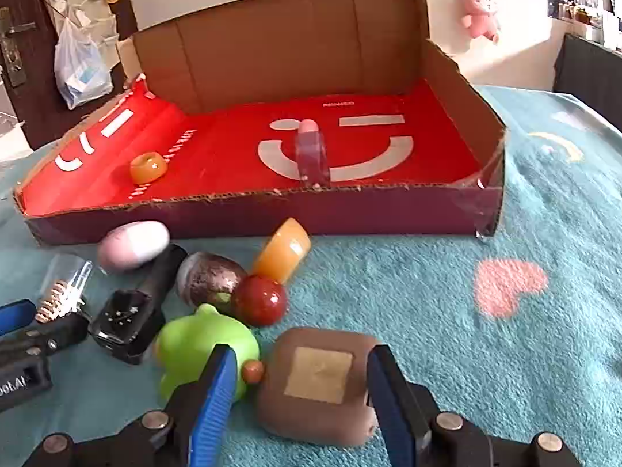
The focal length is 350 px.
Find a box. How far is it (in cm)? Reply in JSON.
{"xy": [227, 81], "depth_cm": 39.0}
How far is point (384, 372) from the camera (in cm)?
9.8
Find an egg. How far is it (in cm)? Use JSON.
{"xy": [131, 245], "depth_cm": 18.8}
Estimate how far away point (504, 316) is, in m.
0.153
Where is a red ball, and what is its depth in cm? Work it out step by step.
Location: (259, 300)
Endpoints: (233, 293), (286, 311)
Size in pixels = √((286 − 233)² + (311 − 293)²) = 56 px
Actual size ≈ 2.7 cm
Distance from the camera = focal length × actual size / size in pixels = 350 × 2.7 / 56 = 16.9 cm
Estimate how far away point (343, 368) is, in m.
0.130
